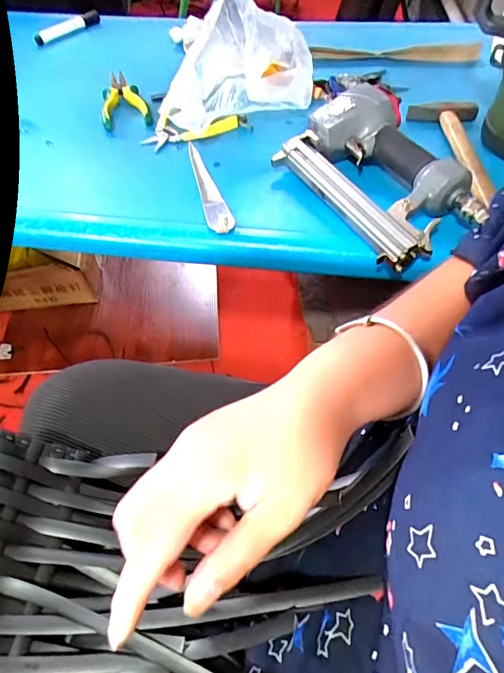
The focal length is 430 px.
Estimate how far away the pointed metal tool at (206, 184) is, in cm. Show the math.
Edge pixels: (187, 144), (233, 229)
Actual span across the view ≈ 11.6 cm
Span in pixels = sqrt((233 - 187)^2 + (229 - 144)^2) = 97 px
Distance = focal length * actual span / span in pixels = 430 * 11.6 / 97 = 51.4 cm
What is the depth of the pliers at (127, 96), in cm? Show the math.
Edge pixels: (111, 74), (111, 130)
Actual span across the view ≈ 8.2 cm
Span in pixels = 130 - 74 = 56 px
Distance = focal length * actual span / span in pixels = 430 * 8.2 / 56 = 63.0 cm
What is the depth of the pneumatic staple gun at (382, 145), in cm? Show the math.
Edge pixels: (336, 95), (475, 226)
Actual span across the view ≈ 21.7 cm
Span in pixels = sqrt((475 - 336)^2 + (226 - 95)^2) = 191 px
Distance = focal length * actual span / span in pixels = 430 * 21.7 / 191 = 48.9 cm
